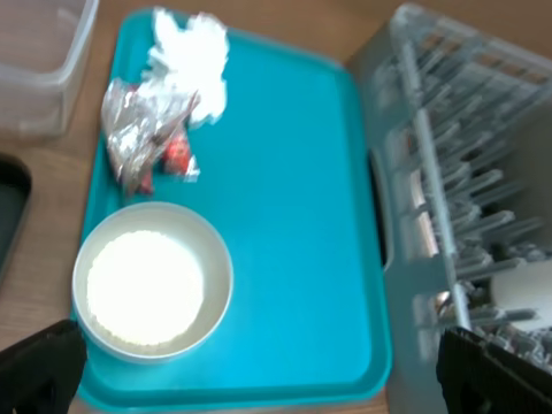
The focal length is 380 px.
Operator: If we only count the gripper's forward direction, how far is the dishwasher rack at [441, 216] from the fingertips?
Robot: 9.8 inches from the fingertips.
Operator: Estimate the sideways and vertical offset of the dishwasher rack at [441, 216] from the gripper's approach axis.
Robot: The in-plane displacement from the gripper axis to the dishwasher rack at [441, 216] amounts to 6.8 inches to the right and 3.7 inches down.
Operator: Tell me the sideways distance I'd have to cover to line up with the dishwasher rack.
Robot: 6.8 inches to the right to line up with the dishwasher rack.
